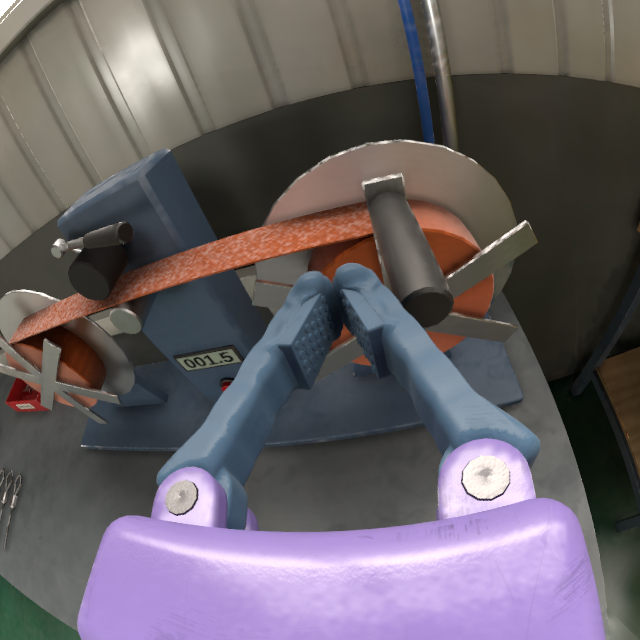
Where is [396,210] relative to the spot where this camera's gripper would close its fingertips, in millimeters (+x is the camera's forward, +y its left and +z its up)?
(22, -31, 46)

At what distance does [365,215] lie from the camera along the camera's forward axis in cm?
21.8

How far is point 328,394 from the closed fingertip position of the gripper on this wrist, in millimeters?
324

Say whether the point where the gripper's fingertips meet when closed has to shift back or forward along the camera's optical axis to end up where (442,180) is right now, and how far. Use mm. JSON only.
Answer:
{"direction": "forward", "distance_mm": 83}

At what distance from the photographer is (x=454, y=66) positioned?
365 millimetres

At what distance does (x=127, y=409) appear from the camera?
515 millimetres

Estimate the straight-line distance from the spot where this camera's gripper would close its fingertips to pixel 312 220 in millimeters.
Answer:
116

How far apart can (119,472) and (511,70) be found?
3.093 feet

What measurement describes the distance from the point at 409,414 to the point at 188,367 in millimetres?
287

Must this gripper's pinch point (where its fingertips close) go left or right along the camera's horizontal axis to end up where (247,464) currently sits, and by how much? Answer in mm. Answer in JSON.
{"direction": "left", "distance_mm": 28}

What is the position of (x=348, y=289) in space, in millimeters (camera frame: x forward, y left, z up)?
(115, -10, 11)

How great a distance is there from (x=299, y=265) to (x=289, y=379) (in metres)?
0.184

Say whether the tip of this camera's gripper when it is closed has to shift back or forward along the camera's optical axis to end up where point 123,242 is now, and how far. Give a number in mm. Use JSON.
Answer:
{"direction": "forward", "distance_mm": 39}

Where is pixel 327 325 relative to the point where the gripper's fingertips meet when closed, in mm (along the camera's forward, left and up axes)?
(-12, 5, -12)

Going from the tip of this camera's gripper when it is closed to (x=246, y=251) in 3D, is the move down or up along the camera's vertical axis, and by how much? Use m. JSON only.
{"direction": "up", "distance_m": 0.039}

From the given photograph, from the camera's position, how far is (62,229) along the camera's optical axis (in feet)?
0.761

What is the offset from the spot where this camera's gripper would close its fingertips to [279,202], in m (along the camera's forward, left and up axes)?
(0.097, 0.038, 0.078)

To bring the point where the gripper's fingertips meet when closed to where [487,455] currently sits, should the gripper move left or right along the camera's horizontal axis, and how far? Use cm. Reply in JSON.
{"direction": "right", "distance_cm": 2.4}

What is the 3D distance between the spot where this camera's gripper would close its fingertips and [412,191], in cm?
14.0

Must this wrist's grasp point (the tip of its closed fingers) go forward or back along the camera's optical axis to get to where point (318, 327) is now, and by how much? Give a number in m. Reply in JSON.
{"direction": "back", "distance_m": 0.018}
